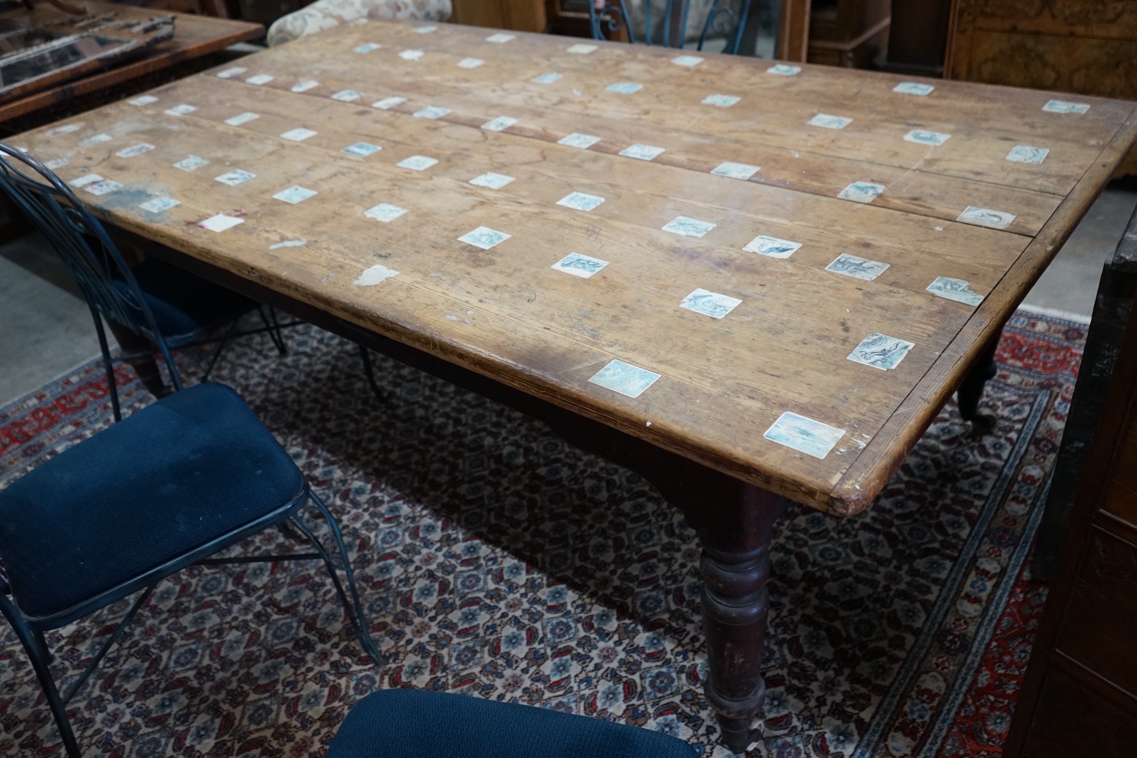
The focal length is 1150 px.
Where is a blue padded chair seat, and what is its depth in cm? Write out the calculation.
Position in the image: (183, 301)
Edge pixels: (116, 281), (235, 317)
Apparent span = √((235 − 116)² + (317 − 281)²) = 124 px
Actual span ≈ 29.8 cm
Distance = focal length × actual span / apparent span = 1150 × 29.8 / 124 = 276.4 cm
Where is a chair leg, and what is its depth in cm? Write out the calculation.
Position in the image: (347, 569)
Edge pixels: (308, 492), (377, 663)
Apparent span = √((377 − 308)² + (663 − 492)²) = 184 px
Actual span ≈ 38.3 cm
Distance = focal length × actual span / apparent span = 1150 × 38.3 / 184 = 239.4 cm
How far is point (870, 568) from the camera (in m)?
2.461
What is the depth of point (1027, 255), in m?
1.890
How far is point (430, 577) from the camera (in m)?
2.578
